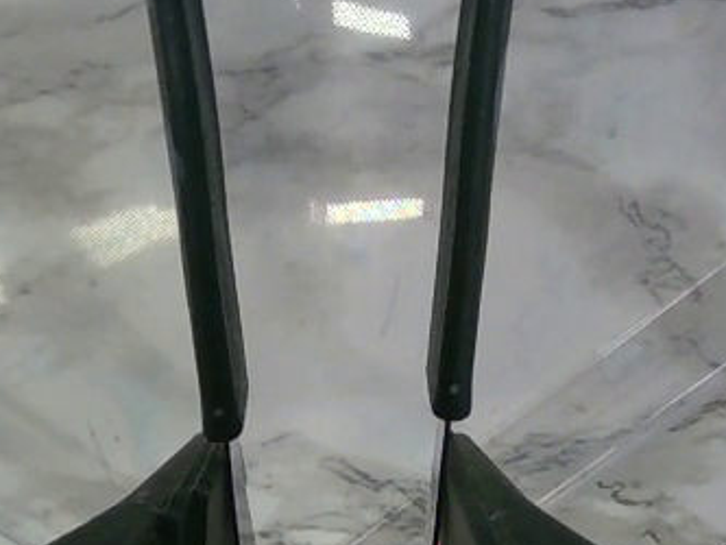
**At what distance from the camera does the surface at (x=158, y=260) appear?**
19.8 centimetres

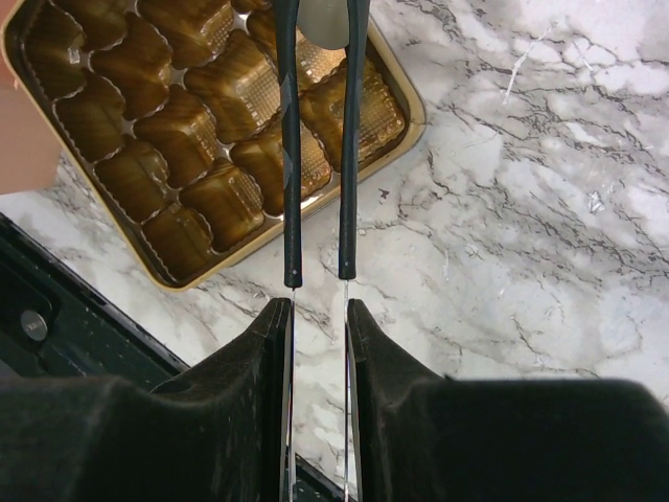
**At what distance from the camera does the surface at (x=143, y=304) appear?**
33.1 centimetres

